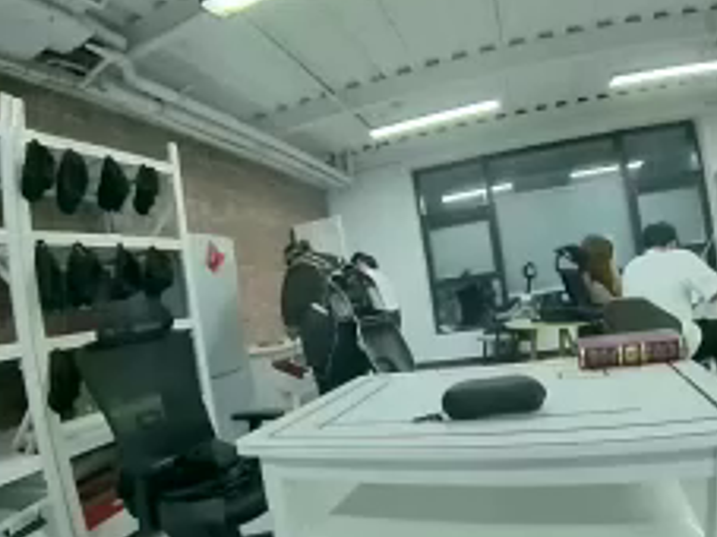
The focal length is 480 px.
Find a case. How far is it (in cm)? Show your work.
Location: (491, 393)
Edge pixels: (442, 403), (546, 391)
Size in pixels = √((546 - 442)² + (403 - 391)²) = 105 px
Real size ≈ 16.6 cm
Depth = focal length · real size / size in pixels = 480 · 16.6 / 105 = 75.9 cm
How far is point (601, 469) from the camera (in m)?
0.569
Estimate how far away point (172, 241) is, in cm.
245.8
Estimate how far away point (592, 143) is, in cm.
481.1
